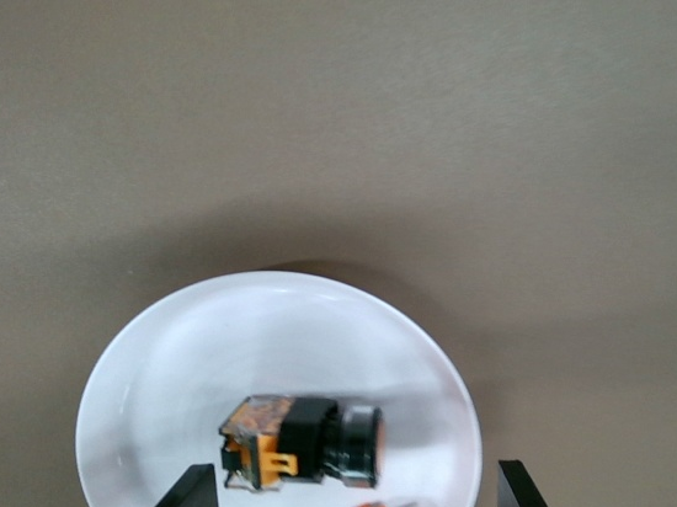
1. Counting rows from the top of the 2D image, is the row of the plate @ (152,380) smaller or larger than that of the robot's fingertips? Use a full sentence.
The row number is smaller for the plate @ (152,380).
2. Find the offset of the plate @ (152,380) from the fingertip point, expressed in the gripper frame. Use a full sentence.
The hand-frame displacement from the fingertips to the plate @ (152,380) is 100mm to the left, 13mm up and 62mm forward.
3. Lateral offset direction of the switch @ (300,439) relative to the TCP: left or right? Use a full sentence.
To grasp the switch @ (300,439), the jaws have to slide left.
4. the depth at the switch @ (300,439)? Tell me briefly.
In camera coordinates, the switch @ (300,439) has a depth of 196mm.
